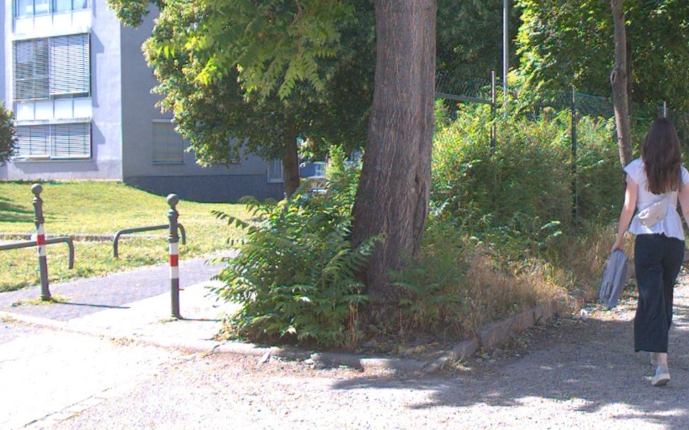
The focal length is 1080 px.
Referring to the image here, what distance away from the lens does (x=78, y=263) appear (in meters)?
14.4

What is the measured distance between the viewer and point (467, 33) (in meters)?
23.2

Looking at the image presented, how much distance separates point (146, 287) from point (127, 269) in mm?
2249

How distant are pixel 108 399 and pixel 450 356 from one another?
2206mm

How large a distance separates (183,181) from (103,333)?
32.2 m

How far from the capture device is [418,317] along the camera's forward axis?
8.00 metres

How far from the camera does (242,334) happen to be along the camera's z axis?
8478 millimetres

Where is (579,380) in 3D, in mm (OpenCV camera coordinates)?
(1549, 1046, 7072)

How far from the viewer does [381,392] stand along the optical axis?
8.13 metres

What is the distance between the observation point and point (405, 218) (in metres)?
8.19

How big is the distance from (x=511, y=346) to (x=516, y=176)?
3.79m

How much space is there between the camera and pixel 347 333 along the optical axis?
7778 mm

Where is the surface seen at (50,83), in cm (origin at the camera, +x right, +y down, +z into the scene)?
(-1079, -469, 4129)

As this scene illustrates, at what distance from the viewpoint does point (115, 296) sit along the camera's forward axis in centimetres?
1130

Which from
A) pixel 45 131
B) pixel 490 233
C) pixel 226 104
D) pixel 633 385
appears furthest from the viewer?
pixel 45 131

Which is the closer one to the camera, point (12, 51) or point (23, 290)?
point (23, 290)

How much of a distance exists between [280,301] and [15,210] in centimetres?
2269

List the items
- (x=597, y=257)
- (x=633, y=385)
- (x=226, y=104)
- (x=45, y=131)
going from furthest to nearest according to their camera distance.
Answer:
(x=45, y=131), (x=226, y=104), (x=597, y=257), (x=633, y=385)

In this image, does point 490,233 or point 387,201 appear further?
point 490,233

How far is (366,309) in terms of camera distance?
321 inches

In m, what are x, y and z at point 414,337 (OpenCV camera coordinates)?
(0.51, 0.84, 7.86)

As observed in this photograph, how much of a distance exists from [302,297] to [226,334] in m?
1.14

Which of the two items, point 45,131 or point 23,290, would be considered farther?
point 45,131
